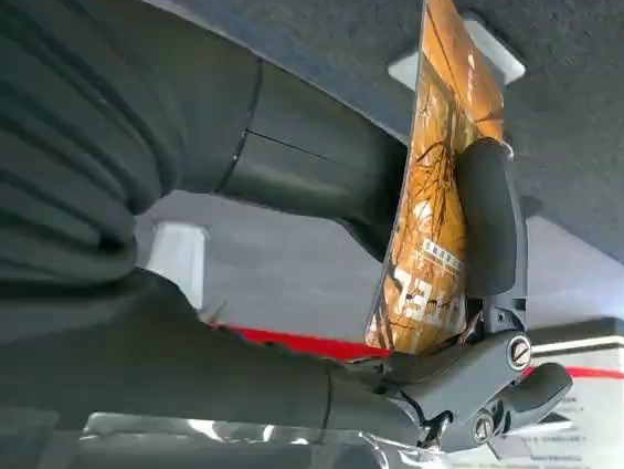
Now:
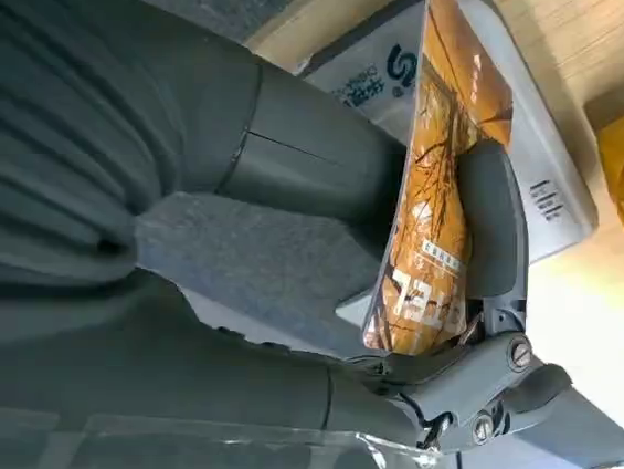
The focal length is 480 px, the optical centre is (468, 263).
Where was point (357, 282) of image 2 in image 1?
[410, 33]
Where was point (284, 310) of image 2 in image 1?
[335, 69]
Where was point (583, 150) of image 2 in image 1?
out of view
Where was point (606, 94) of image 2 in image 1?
out of view
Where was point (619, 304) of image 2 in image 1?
out of view
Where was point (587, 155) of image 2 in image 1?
out of view
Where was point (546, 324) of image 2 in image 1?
out of view
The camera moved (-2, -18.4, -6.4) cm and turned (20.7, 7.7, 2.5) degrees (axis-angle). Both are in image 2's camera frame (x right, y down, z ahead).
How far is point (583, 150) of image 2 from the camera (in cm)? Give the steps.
Same point in image 1: out of view, so can't triangulate
Depth ≈ 20.7 cm
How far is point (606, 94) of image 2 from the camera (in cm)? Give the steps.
Same point in image 1: out of view, so can't triangulate
Depth ≈ 18.3 cm
